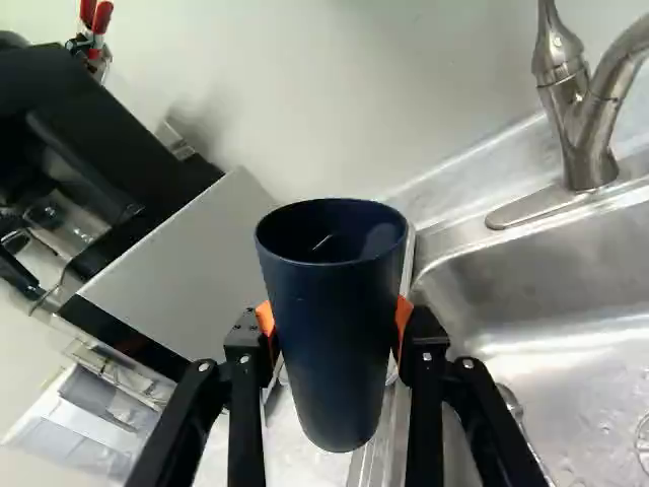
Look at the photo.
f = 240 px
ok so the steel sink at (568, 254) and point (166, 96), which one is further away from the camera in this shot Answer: Point (166, 96)
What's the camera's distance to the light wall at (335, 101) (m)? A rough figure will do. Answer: 0.43 m
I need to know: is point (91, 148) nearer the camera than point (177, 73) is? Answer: Yep
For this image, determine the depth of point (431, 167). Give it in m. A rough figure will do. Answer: 0.45 m
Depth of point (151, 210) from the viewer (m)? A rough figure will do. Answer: 0.38 m
